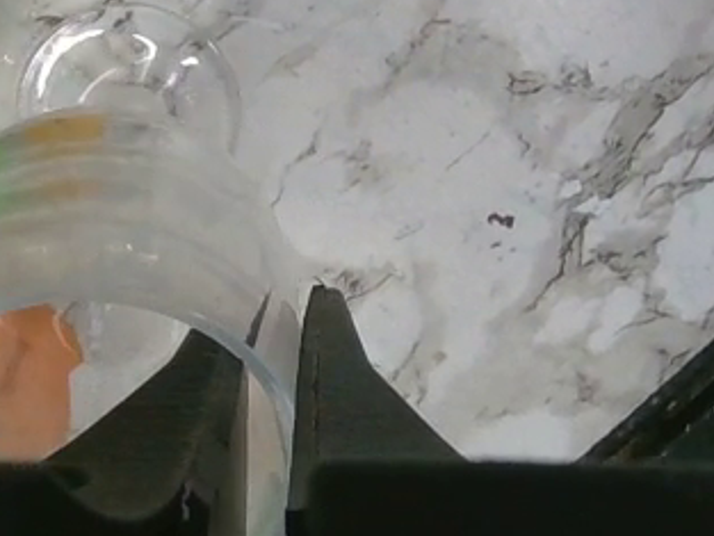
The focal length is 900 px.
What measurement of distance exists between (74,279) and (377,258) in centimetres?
19.3

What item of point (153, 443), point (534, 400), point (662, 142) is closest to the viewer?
point (153, 443)

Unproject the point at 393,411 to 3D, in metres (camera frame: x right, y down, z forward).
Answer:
(0.004, 0.015, 0.094)

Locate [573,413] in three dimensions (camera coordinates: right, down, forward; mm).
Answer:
(80, 54, 340)

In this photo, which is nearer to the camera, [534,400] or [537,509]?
[537,509]

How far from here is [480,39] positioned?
292mm

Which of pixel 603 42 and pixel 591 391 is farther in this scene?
pixel 591 391

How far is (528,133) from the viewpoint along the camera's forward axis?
0.304m

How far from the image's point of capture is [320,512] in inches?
1.33

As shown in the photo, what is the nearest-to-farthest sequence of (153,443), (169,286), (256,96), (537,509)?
(537,509), (153,443), (169,286), (256,96)

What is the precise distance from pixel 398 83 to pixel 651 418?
0.162 m

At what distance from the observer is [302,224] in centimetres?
30.1

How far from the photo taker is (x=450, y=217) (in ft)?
1.014

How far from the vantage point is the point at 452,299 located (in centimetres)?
31.8

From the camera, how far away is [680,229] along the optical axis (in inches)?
12.77

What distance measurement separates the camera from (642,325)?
1.094 ft

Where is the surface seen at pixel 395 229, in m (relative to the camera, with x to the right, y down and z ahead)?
(0.013, -0.014, 0.307)

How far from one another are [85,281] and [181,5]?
0.175 m

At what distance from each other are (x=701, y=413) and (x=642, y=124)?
11.7 centimetres

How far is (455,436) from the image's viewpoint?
0.335 meters

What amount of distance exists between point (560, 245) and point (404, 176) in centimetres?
6.2

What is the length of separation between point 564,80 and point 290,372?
20.9 cm

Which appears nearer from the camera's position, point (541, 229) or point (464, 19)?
point (464, 19)
